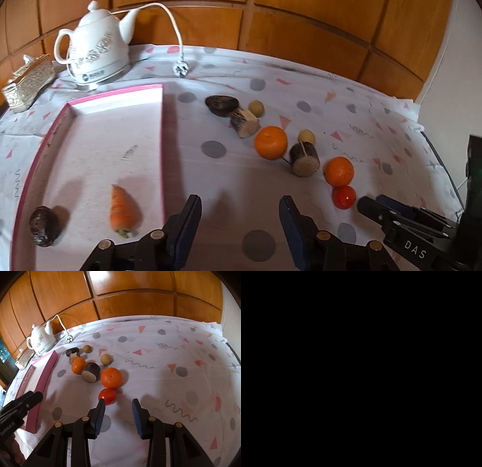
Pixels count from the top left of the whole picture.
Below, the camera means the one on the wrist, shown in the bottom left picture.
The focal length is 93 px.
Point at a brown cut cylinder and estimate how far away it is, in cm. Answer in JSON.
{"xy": [90, 371], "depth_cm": 17.0}
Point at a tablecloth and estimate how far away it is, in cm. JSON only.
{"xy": [173, 376], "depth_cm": 16.4}
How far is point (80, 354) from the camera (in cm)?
27.1
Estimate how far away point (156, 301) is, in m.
0.292
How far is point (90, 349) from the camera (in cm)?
26.1
